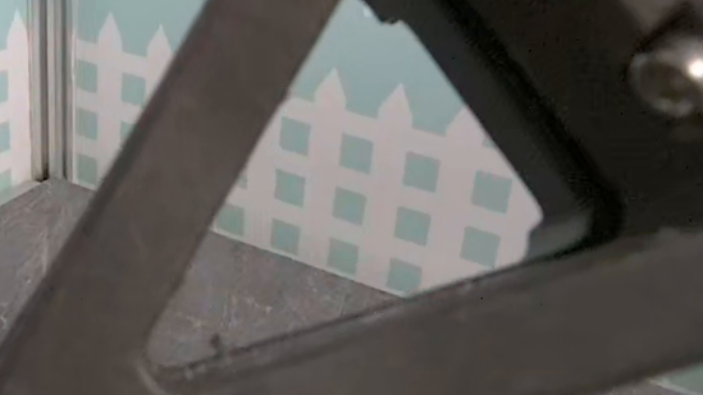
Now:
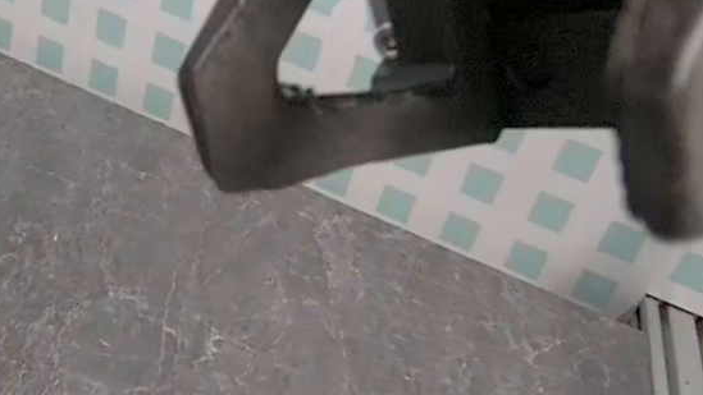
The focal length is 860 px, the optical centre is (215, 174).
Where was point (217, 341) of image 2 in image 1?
out of view
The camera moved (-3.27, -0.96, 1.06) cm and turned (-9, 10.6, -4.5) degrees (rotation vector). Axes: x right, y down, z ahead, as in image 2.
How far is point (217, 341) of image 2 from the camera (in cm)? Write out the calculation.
Same point in image 1: out of view, so can't triangulate
Estimated depth ≈ 56.0 cm
